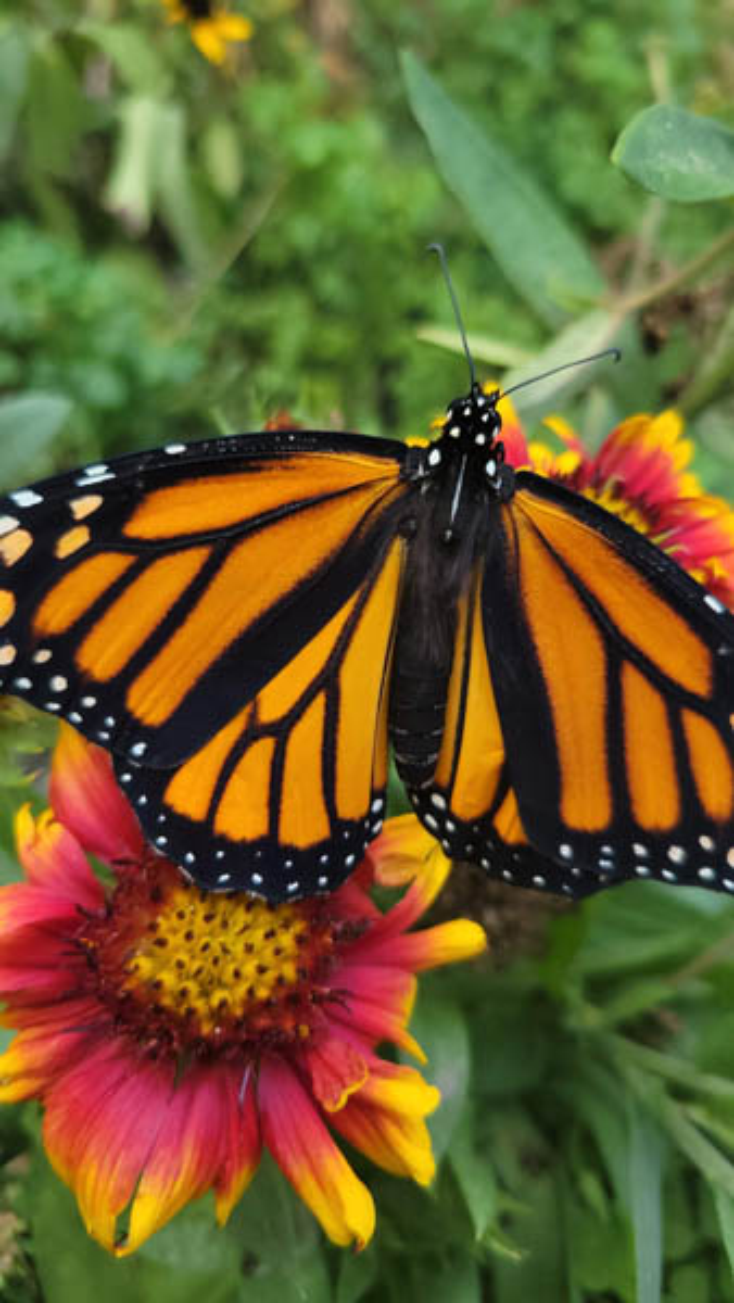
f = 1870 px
### How far do you reckon the background leaf at <504, 205> is from the flower center disc at <209, 963> (cm)? Roughly is fine. Format: JSON
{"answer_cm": 12}

### What is the depth value of the flower center disc at <209, 963> (cm)? Roughly is fine. Format: JSON
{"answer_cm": 18}

### How far away does the background leaf at <504, 205> sit from the point where this was shot (cm)? Roughly is fine. Format: JSON
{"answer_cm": 25}

### Let me know the length of the flower center disc at <209, 963>. Answer in cm. Roughly is fine. Format: JSON
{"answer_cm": 2}

### Would you mind estimating how wide the flower petal at <105, 1132> is (cm)? Roughly is fine. Format: JSON
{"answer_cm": 1}

